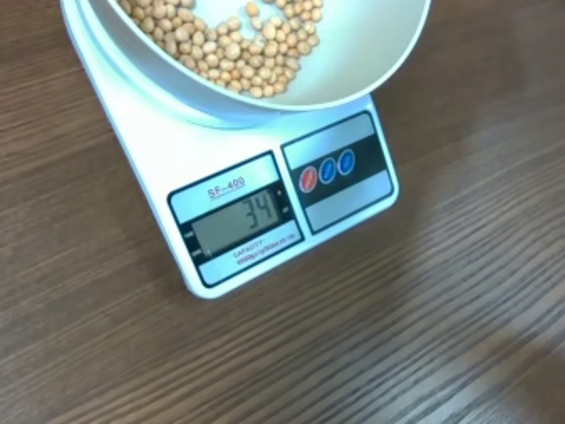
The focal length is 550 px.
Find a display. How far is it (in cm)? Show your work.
Location: (248, 217)
Opposite edges: (199, 240), (275, 204)
Apparent size = √((275 - 199)² + (240 - 204)²) = 84 px
True size ≈ 4.8 cm
Depth = focal length × true size / apparent size = 550 × 4.8 / 84 = 31.4 cm
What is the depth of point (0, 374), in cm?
26.7
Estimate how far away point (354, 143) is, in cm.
32.9
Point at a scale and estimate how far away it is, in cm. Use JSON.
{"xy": [259, 185], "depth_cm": 30.3}
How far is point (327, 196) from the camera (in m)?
0.324
